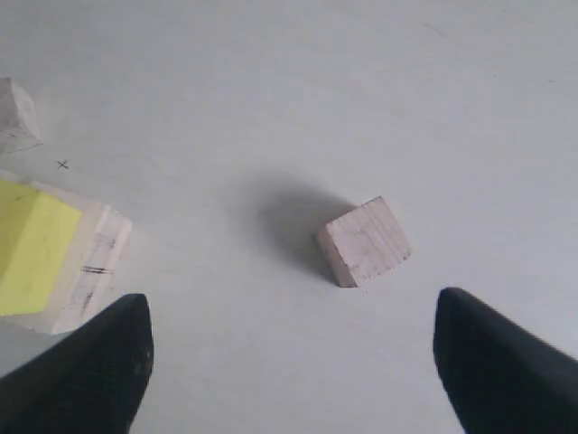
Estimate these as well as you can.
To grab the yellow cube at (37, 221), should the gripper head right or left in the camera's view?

left

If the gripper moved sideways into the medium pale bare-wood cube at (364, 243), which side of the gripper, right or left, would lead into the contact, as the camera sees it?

right

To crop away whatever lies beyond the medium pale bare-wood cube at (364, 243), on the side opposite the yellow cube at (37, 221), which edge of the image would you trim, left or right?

right

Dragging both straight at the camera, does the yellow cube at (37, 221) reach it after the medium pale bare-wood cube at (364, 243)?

no

